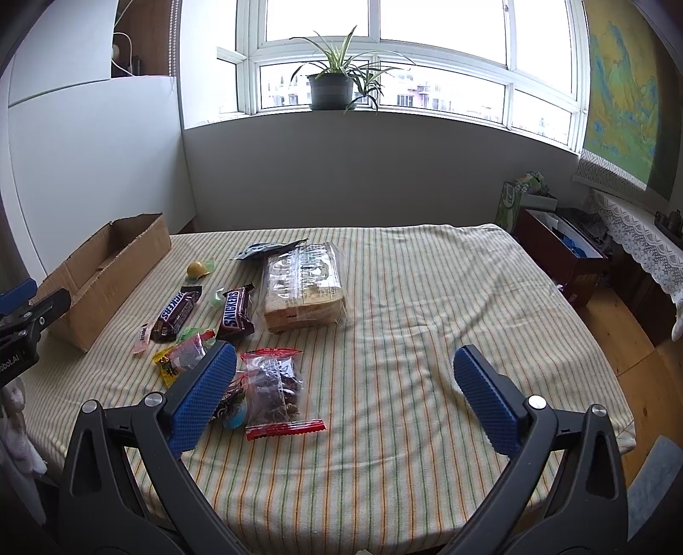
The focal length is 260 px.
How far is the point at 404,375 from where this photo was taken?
204 millimetres

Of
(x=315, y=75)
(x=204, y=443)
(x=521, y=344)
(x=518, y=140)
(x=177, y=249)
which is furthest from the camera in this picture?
(x=518, y=140)

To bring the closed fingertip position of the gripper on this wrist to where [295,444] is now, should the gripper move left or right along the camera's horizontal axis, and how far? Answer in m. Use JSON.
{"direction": "left", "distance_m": 0.035}

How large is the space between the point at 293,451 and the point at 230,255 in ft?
0.96

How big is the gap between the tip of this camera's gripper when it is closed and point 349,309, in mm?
148

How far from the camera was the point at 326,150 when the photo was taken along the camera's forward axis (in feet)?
2.41

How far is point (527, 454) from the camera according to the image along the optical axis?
0.132 feet

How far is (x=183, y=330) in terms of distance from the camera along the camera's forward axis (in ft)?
0.80

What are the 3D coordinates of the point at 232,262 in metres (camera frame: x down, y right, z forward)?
(-0.010, -0.156, 0.349)

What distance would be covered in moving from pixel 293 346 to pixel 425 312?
141 millimetres

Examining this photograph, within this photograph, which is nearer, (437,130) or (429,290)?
(429,290)

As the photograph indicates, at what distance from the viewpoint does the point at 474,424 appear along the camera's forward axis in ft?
0.53

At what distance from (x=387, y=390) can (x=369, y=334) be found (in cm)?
6.4

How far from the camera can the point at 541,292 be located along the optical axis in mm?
272

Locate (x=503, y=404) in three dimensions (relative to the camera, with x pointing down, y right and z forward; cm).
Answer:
(4.1, 4.9, 6.2)

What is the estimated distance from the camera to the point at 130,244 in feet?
0.91

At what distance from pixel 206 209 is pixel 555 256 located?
111.9 cm

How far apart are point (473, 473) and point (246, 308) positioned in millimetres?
251

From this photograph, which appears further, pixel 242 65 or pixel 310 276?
pixel 242 65

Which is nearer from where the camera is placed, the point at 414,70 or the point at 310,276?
the point at 310,276

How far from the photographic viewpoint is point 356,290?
0.30 meters

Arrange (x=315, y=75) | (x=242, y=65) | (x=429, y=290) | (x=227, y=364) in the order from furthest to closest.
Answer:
(x=242, y=65) > (x=315, y=75) > (x=429, y=290) > (x=227, y=364)

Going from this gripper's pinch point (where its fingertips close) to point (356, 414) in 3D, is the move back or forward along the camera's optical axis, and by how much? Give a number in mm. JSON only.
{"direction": "forward", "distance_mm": 48}

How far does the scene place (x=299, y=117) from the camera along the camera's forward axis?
674 millimetres

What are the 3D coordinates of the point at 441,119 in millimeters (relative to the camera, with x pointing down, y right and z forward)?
(-462, 303, 671)

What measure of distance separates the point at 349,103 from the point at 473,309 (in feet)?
2.29

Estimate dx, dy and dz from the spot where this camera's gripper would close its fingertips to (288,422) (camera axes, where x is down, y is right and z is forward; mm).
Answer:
(70, -39, 29)
